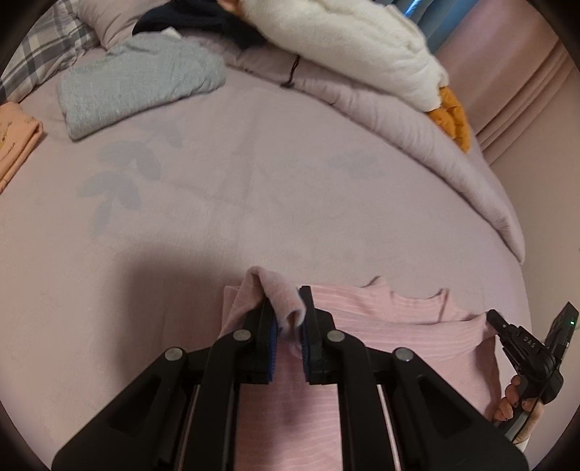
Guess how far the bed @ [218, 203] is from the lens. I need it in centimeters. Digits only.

16.6

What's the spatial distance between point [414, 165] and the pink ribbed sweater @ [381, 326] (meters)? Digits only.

0.341

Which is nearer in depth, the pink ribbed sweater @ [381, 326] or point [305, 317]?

point [305, 317]

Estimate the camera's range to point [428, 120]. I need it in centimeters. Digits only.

37.3

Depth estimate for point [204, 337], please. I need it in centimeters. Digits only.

11.7

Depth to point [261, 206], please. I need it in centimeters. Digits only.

18.0

